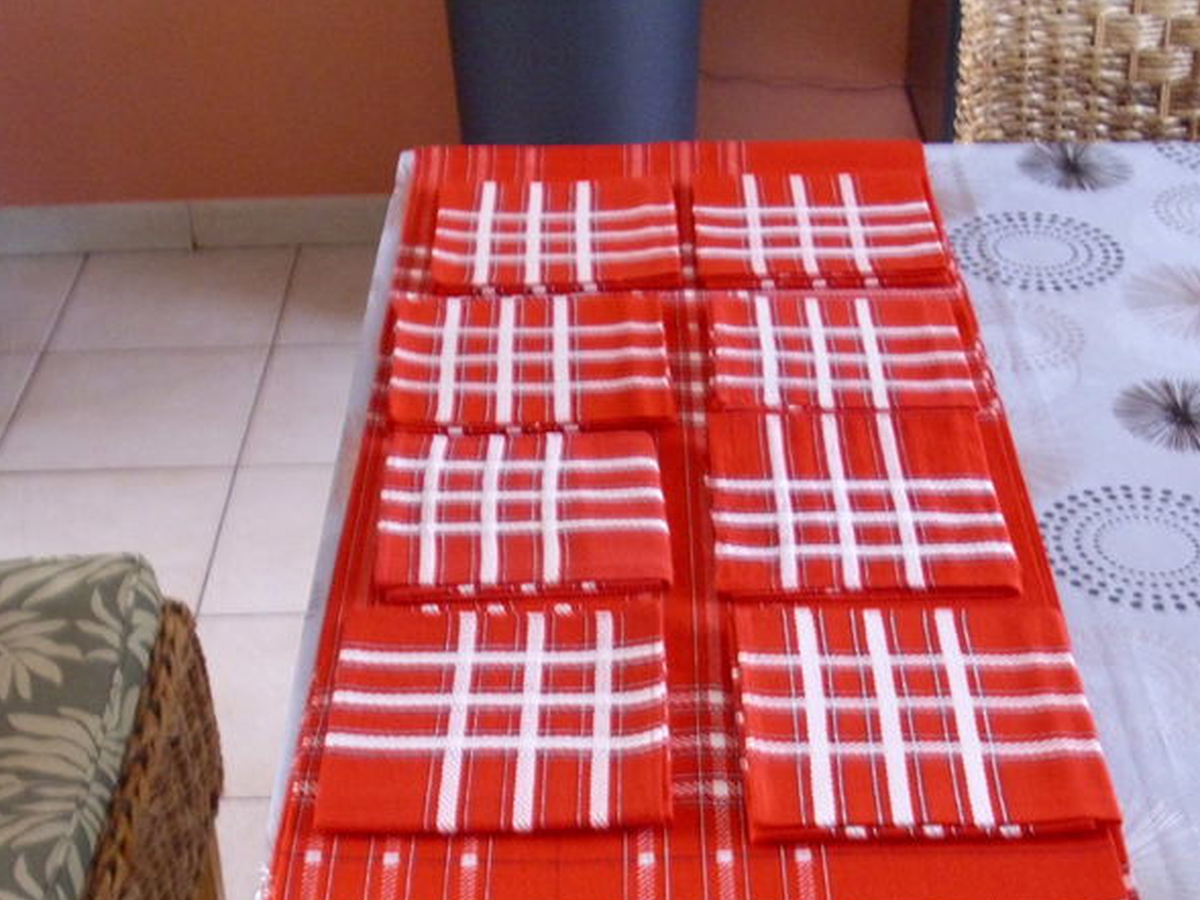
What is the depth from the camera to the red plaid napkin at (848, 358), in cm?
142.9
